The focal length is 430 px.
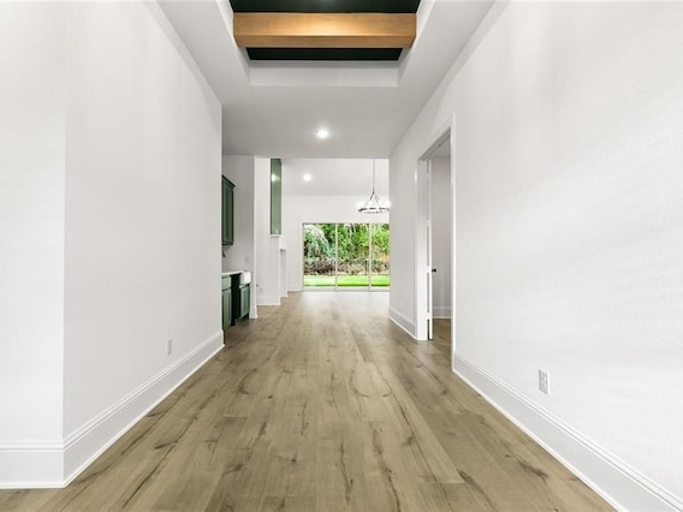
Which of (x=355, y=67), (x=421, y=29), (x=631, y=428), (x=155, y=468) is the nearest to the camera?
(x=631, y=428)

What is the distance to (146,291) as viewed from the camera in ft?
8.67

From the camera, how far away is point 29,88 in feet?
5.89

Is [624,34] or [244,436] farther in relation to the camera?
[244,436]

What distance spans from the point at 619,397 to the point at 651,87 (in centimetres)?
115

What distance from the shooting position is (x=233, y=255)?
22.5ft

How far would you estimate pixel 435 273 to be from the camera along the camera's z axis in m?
7.19

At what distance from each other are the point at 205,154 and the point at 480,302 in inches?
108

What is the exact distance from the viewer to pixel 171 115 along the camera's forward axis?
310 centimetres

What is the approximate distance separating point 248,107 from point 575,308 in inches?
153

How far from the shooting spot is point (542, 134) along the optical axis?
2.24 m

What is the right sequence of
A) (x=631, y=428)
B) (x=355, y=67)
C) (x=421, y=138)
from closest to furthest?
(x=631, y=428) < (x=355, y=67) < (x=421, y=138)

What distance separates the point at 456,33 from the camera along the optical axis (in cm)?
322

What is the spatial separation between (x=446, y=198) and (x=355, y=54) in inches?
151

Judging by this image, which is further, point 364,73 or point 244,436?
point 364,73

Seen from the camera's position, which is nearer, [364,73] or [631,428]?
[631,428]

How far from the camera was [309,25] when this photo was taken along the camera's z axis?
3369 mm

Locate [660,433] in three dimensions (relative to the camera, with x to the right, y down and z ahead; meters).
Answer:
(1.09, 0.61, 1.49)

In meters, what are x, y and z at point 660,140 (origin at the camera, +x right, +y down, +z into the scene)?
(1.09, -0.40, 1.49)

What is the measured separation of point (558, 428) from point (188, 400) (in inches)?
87.9

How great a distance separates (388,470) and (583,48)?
2064 mm

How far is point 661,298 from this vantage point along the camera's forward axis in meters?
1.49

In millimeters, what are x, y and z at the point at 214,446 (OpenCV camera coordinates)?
(-649, 974, 2175)
